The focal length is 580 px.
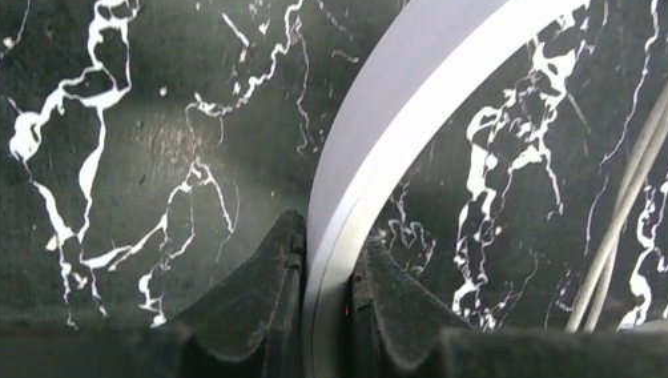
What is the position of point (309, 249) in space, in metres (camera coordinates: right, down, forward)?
(-0.005, 0.011, 0.107)

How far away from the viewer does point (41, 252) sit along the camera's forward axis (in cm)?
25.5

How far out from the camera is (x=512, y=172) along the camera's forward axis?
12.64 inches

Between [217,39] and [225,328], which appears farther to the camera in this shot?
[217,39]

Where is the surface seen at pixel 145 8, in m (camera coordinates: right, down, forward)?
(-0.078, -0.074, 0.233)

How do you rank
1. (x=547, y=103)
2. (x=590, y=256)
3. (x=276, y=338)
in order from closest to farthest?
1. (x=276, y=338)
2. (x=547, y=103)
3. (x=590, y=256)

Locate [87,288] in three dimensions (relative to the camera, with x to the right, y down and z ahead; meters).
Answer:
(-0.114, 0.046, 0.267)

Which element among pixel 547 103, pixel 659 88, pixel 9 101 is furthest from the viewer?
pixel 659 88

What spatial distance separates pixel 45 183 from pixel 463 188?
0.675ft

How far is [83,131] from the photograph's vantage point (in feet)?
0.793

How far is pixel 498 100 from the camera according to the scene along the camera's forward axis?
0.302 m

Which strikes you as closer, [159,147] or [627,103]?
[159,147]

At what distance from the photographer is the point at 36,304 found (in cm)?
26.2

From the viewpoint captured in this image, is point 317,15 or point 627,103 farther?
point 627,103

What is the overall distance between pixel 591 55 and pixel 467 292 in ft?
0.494

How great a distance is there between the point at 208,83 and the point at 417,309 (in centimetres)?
19.0

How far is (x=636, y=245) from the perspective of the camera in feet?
1.225

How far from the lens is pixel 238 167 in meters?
0.270

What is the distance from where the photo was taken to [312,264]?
0.104 meters

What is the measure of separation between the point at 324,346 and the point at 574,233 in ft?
0.930

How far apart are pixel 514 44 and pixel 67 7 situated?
201 mm

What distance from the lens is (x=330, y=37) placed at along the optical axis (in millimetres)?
261

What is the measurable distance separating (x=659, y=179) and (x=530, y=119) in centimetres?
11.3
